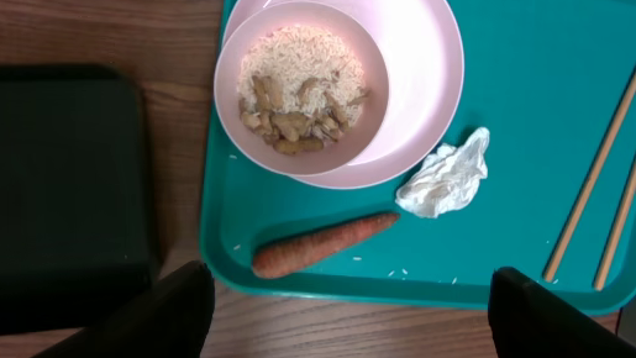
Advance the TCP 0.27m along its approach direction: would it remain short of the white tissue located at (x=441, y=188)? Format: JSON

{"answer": false}

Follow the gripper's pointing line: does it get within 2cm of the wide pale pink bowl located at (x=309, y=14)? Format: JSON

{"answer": false}

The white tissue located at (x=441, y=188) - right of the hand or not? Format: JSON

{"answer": true}

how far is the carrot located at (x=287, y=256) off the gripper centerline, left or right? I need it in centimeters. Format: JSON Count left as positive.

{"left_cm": 5.3}

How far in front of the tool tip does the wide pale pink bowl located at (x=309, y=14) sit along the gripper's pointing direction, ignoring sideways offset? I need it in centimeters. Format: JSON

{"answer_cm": 22.2}

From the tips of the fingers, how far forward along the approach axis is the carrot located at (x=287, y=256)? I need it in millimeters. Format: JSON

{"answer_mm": 177}

